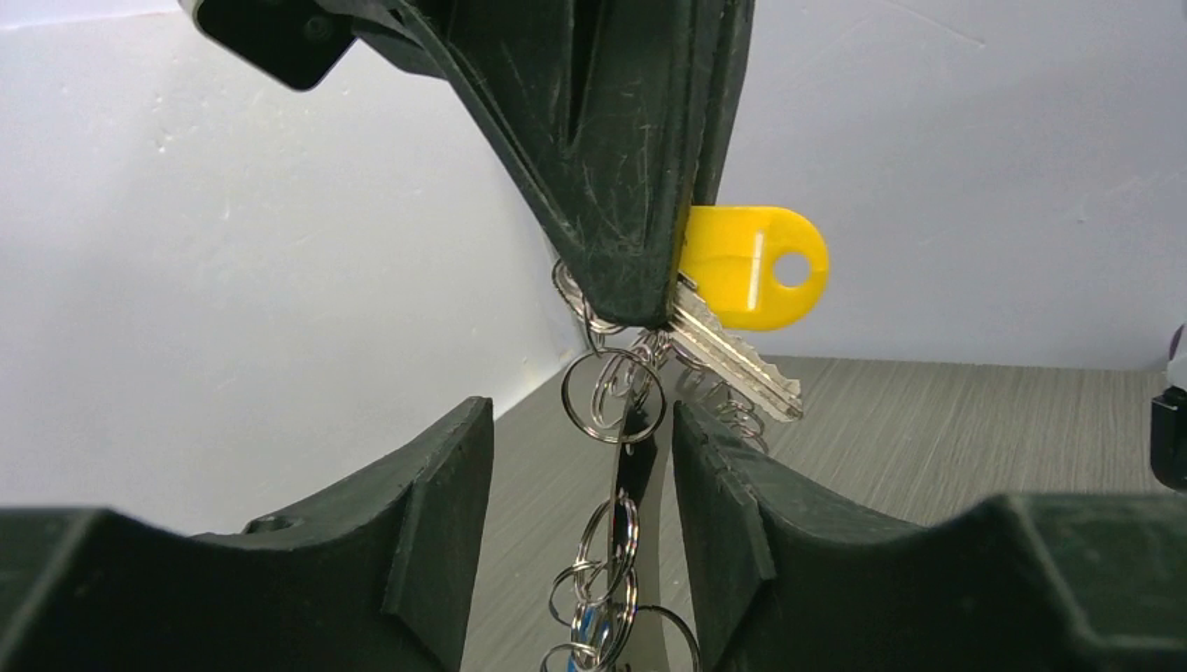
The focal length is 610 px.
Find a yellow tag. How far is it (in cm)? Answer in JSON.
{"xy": [749, 266], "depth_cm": 10.2}
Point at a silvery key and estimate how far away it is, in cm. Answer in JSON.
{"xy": [738, 367], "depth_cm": 10.4}
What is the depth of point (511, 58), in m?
0.115
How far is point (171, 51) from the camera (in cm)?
60.3
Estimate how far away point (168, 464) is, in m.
0.607
